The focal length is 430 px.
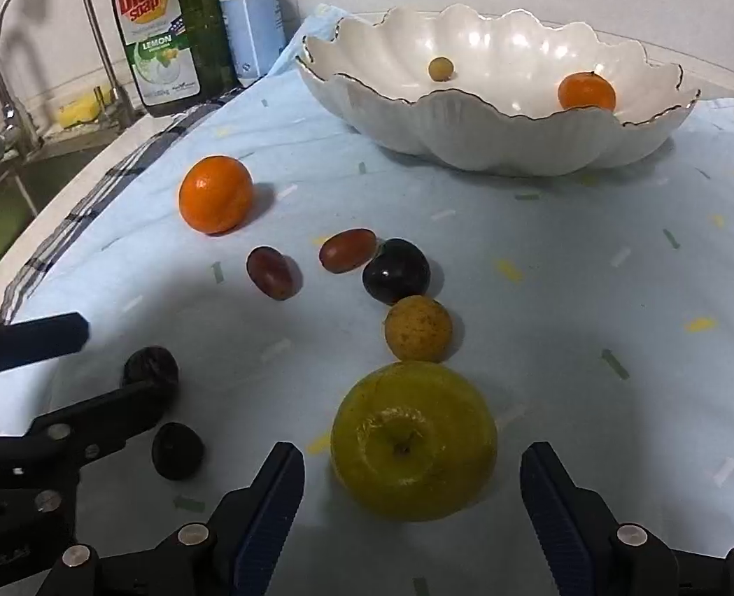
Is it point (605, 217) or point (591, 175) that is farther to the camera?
point (591, 175)

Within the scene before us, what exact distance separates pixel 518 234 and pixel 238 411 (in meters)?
0.16

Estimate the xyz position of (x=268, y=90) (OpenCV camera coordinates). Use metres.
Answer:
(-0.102, -0.208, 0.390)

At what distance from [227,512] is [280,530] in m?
0.02

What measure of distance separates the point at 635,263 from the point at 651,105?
15.6cm

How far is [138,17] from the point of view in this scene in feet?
1.08

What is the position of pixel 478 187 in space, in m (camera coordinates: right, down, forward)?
(0.064, -0.066, 0.241)

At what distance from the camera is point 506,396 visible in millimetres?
151

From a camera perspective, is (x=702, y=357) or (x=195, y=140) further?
(x=195, y=140)

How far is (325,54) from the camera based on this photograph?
0.975 feet

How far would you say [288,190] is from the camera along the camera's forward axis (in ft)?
0.85

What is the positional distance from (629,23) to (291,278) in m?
0.43

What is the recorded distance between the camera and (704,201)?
0.22 meters

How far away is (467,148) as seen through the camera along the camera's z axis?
0.21 m

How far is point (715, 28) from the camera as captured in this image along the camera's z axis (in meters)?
0.27

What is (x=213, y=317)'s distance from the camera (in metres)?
0.20

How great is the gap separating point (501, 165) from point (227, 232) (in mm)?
158

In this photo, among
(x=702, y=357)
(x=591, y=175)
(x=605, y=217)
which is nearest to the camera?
(x=702, y=357)

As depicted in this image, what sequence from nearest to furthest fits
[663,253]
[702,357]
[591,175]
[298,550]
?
[298,550]
[702,357]
[663,253]
[591,175]

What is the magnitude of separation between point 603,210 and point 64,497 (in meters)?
0.27

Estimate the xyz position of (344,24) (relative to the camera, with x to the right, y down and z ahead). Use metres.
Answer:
(-0.025, -0.238, 0.321)

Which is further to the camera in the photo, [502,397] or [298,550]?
[502,397]

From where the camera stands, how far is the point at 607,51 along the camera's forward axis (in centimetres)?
29.7
